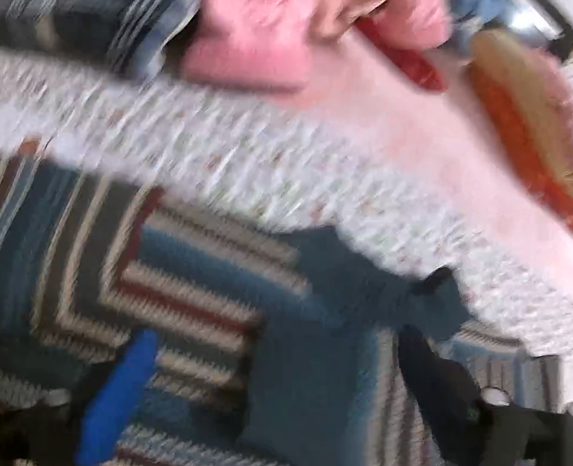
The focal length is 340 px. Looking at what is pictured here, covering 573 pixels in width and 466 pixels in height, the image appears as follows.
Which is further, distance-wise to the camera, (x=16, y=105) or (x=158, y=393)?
(x=16, y=105)

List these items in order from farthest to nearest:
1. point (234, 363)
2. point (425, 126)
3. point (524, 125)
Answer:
point (524, 125) → point (425, 126) → point (234, 363)

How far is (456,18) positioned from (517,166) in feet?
2.12

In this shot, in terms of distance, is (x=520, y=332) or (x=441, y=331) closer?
(x=441, y=331)

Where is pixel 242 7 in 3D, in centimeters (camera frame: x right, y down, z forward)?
(-4.7, -25.4, 31.3)

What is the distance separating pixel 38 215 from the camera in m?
0.18

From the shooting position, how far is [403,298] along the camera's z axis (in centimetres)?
27.1

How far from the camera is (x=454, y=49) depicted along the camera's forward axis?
0.92 metres

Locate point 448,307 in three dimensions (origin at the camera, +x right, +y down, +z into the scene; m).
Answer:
(0.148, 0.067, 0.276)

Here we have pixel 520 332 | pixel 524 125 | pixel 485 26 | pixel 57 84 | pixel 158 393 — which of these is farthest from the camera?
pixel 485 26

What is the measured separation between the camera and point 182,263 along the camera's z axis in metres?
0.21

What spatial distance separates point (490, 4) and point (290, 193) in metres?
1.27

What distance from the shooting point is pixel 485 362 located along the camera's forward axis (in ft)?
0.86

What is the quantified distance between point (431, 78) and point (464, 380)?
722mm

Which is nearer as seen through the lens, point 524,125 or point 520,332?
point 520,332

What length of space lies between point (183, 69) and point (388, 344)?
323mm

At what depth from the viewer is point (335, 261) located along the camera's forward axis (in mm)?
264

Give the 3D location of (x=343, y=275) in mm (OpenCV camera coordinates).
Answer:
(45, 33, 259)

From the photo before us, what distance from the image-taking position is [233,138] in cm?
30.0

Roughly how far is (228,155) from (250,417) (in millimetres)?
210

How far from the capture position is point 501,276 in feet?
1.25

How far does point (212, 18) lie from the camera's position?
291 millimetres

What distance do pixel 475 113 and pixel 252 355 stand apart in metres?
0.80
